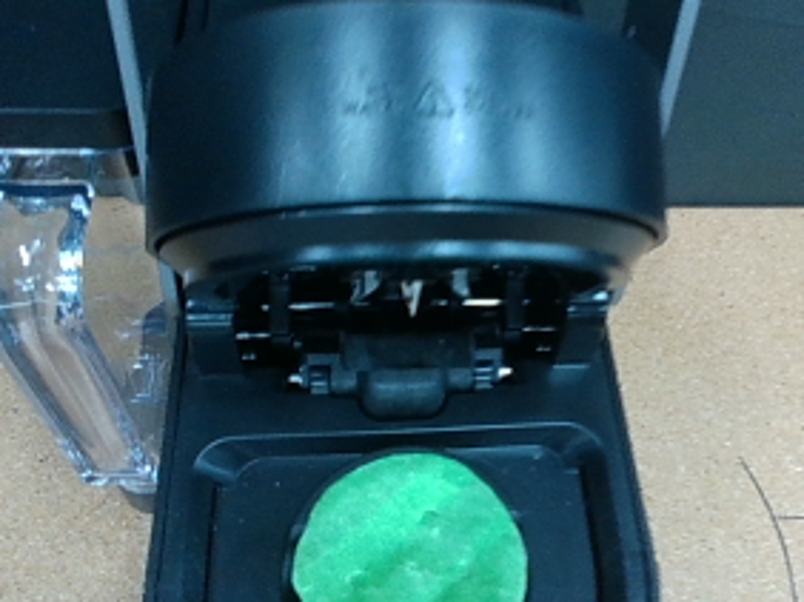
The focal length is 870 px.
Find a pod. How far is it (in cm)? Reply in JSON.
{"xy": [409, 532], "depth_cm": 21.0}
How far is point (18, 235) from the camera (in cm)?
24.5
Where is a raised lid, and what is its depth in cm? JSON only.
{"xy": [400, 132], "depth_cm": 13.5}
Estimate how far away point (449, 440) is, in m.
0.23
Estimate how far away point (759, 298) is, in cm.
59.7
